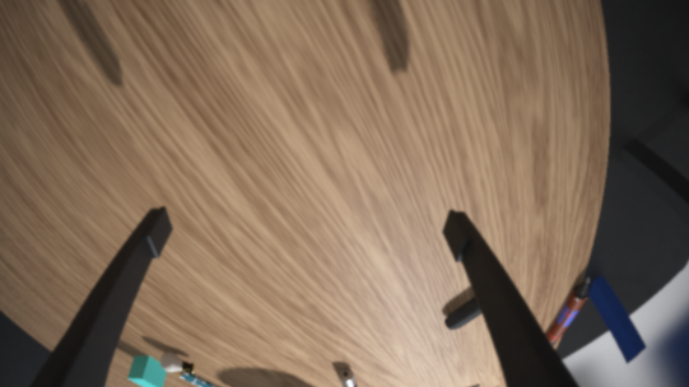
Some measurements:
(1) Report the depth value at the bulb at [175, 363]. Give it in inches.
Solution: 8.7 in.
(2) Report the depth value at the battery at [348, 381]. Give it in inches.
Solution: 9.7 in.
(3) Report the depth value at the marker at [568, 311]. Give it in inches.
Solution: 9.2 in.
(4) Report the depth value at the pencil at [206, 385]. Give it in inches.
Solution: 10.6 in.
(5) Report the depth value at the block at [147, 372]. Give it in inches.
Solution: 8.9 in.
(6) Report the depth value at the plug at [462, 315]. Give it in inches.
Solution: 7.9 in.
